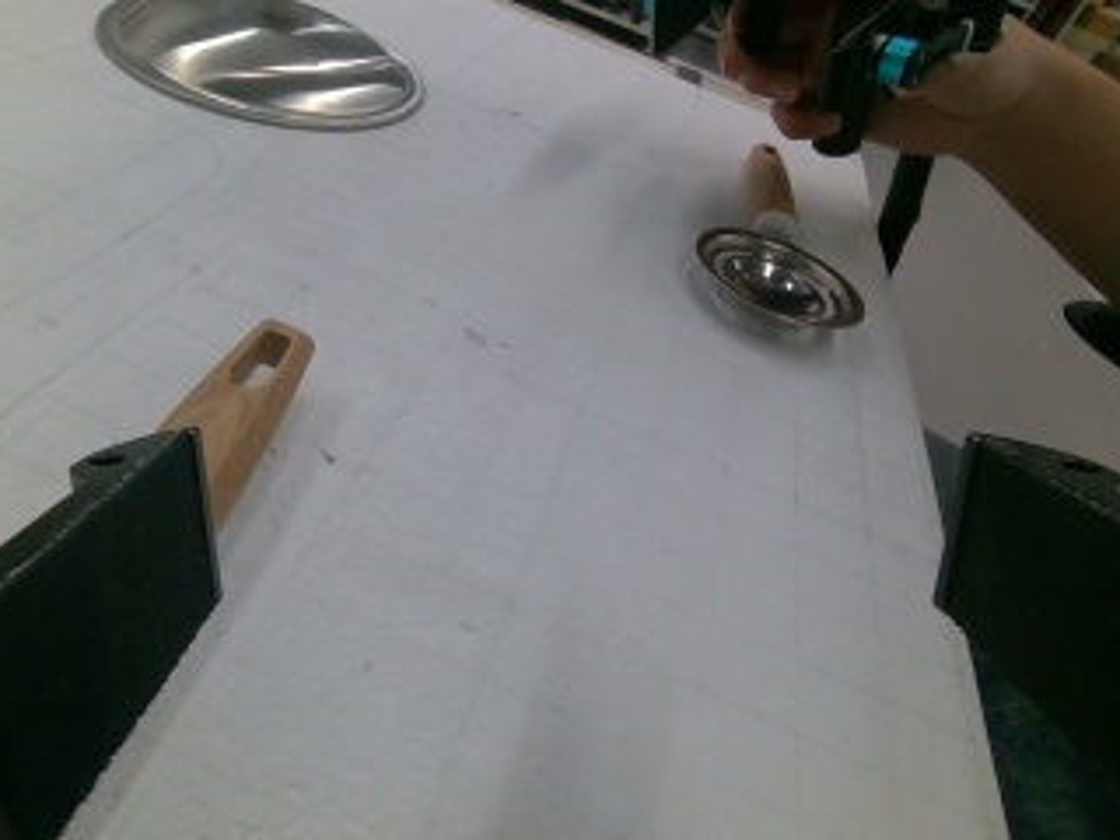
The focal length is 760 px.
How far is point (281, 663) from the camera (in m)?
0.153
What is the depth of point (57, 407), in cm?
18.3
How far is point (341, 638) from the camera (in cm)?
16.0
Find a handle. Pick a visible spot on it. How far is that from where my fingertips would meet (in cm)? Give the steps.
Where the fingertips would meet: pixel (565, 470), depth: about 11.4 cm
Handle: pixel (236, 407), depth: about 17.3 cm
Ahead = object depth - fingertip depth = 17.3 - 11.4 = 5.9 cm
Right of the fingertips: about -7.0 cm
Down from the fingertips: about -1.0 cm
Distance = sqrt(ahead^2 + right^2 + down^2) = sqrt(5.9^2 + (-7.0)^2 + (-1.0)^2) = 9.2 cm
